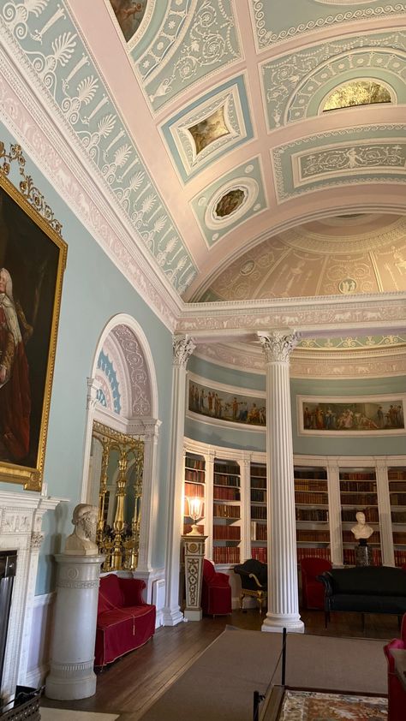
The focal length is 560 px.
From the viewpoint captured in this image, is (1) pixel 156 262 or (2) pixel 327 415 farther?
(2) pixel 327 415

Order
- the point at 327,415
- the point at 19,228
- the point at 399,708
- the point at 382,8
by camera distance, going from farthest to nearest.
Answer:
the point at 327,415, the point at 382,8, the point at 19,228, the point at 399,708

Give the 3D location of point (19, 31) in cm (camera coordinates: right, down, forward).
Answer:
(-175, -313, 531)

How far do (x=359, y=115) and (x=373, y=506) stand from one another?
30.3 feet

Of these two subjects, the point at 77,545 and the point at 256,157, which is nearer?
the point at 77,545

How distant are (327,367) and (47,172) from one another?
10558 millimetres

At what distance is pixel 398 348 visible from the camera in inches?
577

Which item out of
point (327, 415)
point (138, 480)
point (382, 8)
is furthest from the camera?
point (327, 415)

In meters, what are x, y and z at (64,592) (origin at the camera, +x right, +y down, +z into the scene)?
(-1.42, 2.39, 5.75)

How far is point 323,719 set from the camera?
493cm

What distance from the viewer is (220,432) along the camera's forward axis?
1359cm

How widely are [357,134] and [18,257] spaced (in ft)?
22.9

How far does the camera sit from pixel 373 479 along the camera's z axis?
47.0 feet

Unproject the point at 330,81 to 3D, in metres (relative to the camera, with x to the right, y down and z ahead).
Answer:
(1.96, -4.30, 8.61)

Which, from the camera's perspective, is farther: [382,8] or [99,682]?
[382,8]

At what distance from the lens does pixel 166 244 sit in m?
9.98

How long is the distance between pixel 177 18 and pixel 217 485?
958 cm

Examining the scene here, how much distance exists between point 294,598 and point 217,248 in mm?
6905

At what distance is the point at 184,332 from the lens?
36.6 ft

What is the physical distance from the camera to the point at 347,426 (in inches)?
582

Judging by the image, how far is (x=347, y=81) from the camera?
8.69 metres

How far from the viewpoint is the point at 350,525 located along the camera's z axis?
46.1 feet

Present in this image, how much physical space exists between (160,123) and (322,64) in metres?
2.58
